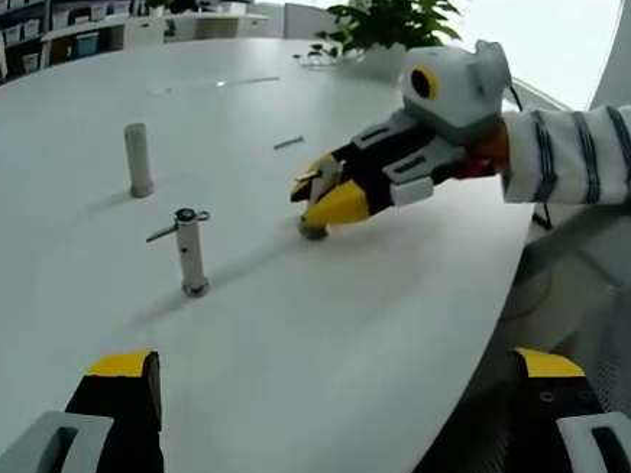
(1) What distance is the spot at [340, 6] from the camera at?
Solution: ~741 mm.
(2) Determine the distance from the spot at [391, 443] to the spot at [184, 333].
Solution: ~138 mm.
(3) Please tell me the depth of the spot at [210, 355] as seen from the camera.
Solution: ~164 mm.
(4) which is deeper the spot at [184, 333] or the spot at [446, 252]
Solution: The spot at [446, 252].
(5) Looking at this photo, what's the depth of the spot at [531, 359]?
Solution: ~82 mm.
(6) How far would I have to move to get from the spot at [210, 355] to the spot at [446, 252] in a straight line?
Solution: ~225 mm.
